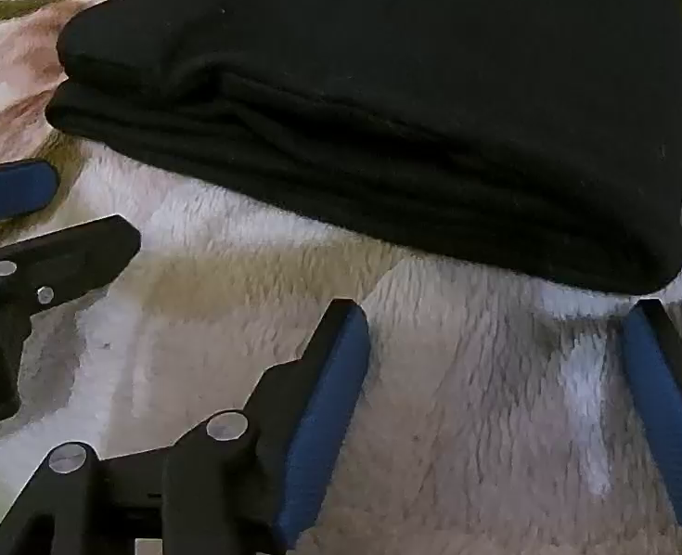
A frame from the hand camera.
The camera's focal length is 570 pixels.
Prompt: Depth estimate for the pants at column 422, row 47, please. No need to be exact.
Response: 0.13 m

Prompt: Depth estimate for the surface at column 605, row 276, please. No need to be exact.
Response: 0.11 m

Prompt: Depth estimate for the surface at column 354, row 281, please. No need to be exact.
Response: 0.13 m

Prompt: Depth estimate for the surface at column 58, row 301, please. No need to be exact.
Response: 0.14 m

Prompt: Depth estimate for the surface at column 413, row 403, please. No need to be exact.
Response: 0.11 m

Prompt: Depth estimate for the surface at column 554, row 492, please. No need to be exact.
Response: 0.10 m

